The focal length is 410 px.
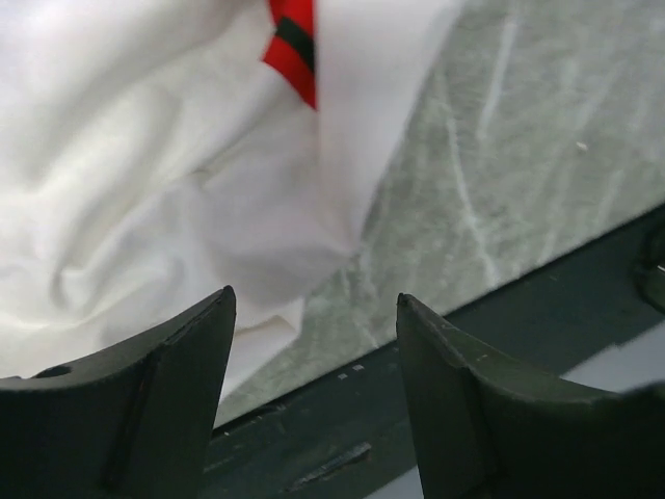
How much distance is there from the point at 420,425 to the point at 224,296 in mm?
74

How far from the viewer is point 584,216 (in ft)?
0.921

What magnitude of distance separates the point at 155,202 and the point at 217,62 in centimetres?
6.1

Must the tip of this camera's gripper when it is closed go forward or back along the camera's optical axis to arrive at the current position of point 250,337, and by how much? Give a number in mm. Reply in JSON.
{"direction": "forward", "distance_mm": 55}

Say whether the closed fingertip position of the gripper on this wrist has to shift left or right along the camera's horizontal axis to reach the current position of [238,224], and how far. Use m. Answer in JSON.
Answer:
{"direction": "left", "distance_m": 0.036}

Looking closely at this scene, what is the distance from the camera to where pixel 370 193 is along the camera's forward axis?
0.198m

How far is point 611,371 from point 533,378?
38.6cm

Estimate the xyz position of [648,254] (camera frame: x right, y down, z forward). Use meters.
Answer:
(0.251, 0.002, 0.317)

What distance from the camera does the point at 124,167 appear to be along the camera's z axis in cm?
15.9

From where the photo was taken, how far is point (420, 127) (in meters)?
0.204

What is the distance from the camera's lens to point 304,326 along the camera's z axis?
0.223 m

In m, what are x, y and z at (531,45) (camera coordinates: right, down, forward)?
(0.105, -0.109, 0.211)

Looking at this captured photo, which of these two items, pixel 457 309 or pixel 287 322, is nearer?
pixel 287 322

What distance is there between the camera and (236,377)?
0.202 meters

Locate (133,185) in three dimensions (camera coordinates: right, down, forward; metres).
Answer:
(-0.080, -0.027, 0.163)

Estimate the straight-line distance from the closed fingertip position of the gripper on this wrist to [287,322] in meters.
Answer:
0.067

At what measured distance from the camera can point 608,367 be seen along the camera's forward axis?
0.369 metres

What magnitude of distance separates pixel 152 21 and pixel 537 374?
6.34 inches

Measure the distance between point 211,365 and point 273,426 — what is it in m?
0.134

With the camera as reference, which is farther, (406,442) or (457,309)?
(406,442)

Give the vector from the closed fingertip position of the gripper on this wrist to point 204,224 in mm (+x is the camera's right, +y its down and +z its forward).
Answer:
(-50, -30, 29)

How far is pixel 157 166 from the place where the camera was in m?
0.164

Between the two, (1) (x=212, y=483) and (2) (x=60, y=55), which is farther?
(1) (x=212, y=483)

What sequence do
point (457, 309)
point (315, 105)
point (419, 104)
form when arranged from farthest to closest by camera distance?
point (457, 309) → point (419, 104) → point (315, 105)

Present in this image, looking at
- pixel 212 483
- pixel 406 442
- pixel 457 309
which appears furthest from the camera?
pixel 406 442

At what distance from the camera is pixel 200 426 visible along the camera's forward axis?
11.3 cm

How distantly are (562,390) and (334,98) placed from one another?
13.3 cm
